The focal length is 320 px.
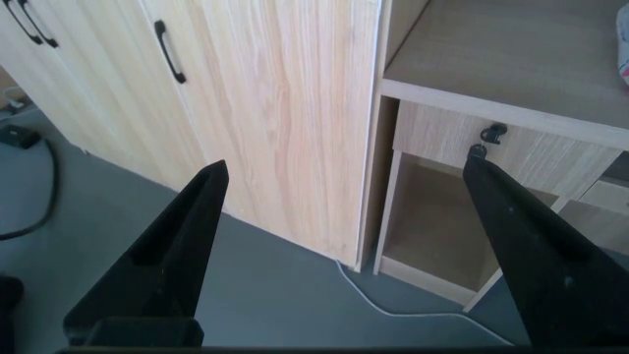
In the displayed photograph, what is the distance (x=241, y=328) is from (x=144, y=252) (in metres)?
0.909

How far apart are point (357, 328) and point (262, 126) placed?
0.609 meters

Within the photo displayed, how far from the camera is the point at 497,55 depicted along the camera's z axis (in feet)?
1.569

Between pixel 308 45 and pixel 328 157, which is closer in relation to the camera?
pixel 308 45

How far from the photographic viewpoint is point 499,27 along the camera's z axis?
20.80 inches

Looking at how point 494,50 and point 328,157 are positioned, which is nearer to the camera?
point 494,50

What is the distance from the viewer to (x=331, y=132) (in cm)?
56.9

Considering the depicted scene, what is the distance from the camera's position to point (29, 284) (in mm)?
1001

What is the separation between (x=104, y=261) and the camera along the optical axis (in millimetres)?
1029

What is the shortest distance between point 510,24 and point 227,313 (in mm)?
939

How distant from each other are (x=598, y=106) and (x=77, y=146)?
154.2cm

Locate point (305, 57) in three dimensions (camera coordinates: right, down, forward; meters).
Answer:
(-0.019, -0.188, 0.482)

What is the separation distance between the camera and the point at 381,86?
46.7cm

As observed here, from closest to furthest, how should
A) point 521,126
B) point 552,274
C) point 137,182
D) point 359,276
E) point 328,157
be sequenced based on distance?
point 552,274 → point 521,126 → point 328,157 → point 359,276 → point 137,182

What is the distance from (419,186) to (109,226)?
1.051 m

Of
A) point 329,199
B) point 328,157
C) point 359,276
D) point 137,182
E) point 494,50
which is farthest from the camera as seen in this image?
point 137,182

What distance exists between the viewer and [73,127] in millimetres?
1110

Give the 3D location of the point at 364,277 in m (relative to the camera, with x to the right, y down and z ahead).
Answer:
(0.139, 0.285, 0.971)

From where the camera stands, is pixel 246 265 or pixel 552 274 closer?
pixel 552 274

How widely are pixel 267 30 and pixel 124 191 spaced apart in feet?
3.278

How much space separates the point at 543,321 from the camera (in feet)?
0.283

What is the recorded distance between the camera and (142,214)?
3.701ft

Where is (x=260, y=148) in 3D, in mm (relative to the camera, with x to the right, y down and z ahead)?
(-123, -73, 698)
